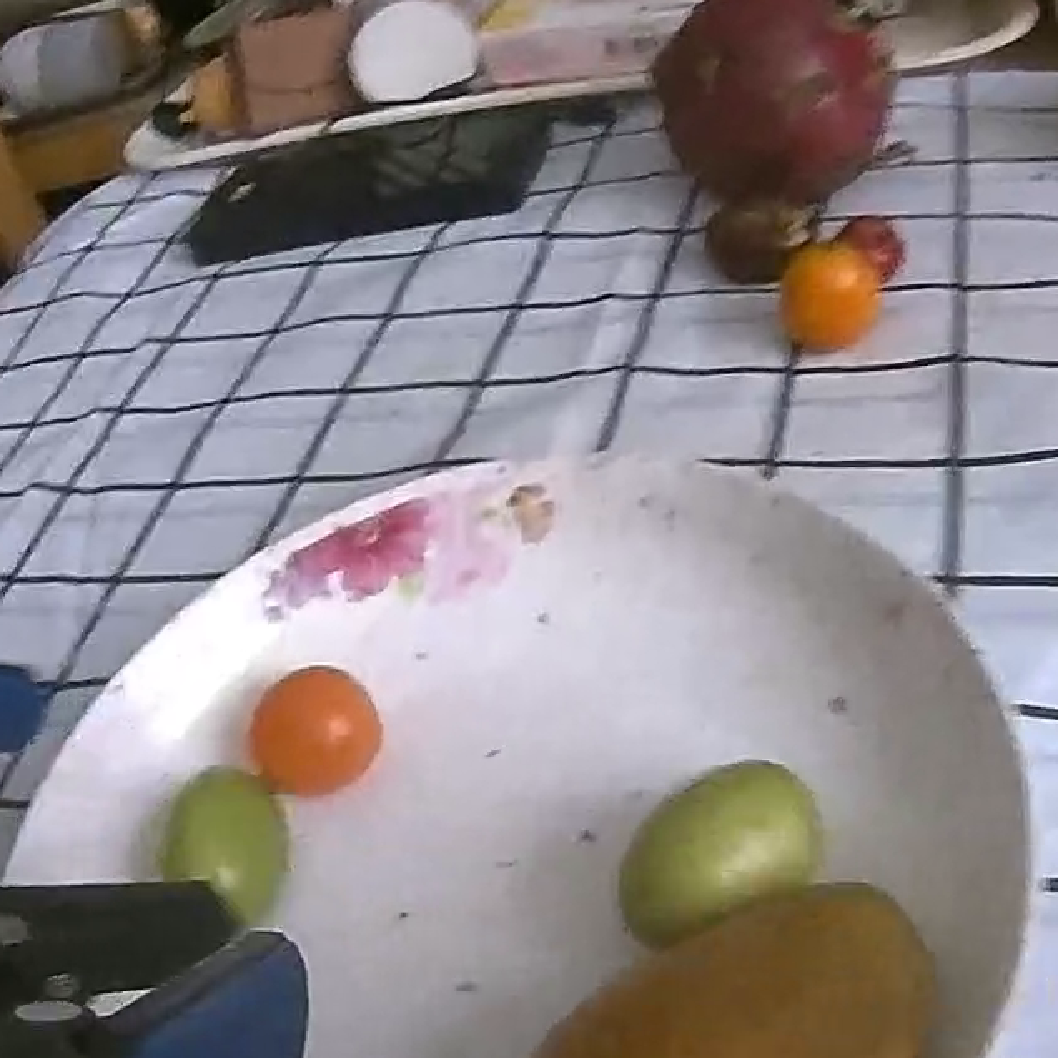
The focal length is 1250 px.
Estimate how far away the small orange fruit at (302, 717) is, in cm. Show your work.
Physical size ≈ 2.7 cm
Endpoints: (283, 678), (339, 791)
Size in pixels = √((339 - 283)² + (791 - 678)²) = 126 px
Distance from the camera = focal length · physical size / size in pixels = 1250 · 2.7 / 126 = 26.8 cm
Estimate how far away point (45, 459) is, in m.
0.387
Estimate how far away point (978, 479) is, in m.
0.298
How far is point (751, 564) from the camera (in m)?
0.263
